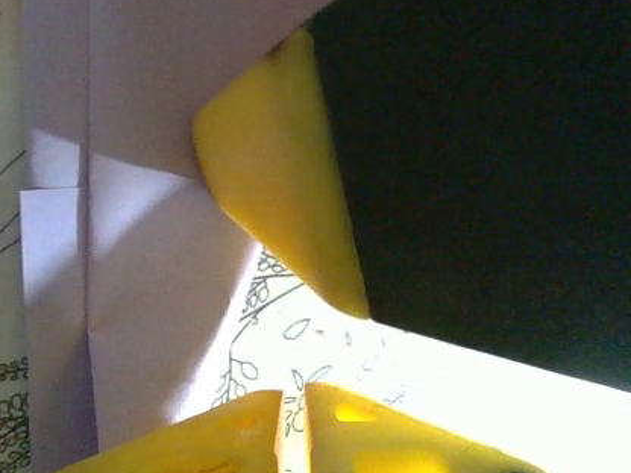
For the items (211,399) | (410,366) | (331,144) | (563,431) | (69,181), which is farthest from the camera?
(563,431)

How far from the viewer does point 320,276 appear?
0.242 ft

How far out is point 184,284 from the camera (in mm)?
99

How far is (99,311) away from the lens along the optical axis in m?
0.090

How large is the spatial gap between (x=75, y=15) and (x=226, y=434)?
62 millimetres

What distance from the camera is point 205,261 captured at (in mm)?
102

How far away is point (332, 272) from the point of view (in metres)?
0.072

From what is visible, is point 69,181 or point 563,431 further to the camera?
point 563,431

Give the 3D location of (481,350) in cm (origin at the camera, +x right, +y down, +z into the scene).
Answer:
(1.9, 1.3, 6.9)

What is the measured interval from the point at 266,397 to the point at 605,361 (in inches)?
1.78

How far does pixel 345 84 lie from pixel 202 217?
47mm

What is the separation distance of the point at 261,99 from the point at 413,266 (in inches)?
1.01

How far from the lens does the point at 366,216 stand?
6.6 centimetres

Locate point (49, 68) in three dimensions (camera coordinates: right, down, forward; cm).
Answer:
(-3.8, -2.4, 8.1)

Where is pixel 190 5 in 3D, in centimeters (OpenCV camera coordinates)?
(-2.1, -3.8, 9.4)

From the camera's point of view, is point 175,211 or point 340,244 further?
point 175,211

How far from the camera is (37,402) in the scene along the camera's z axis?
8.6cm

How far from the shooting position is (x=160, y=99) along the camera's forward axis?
9.2cm

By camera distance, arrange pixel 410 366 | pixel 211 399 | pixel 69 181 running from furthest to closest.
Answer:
pixel 410 366, pixel 211 399, pixel 69 181

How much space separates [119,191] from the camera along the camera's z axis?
9.0cm

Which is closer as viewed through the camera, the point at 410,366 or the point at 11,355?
the point at 11,355
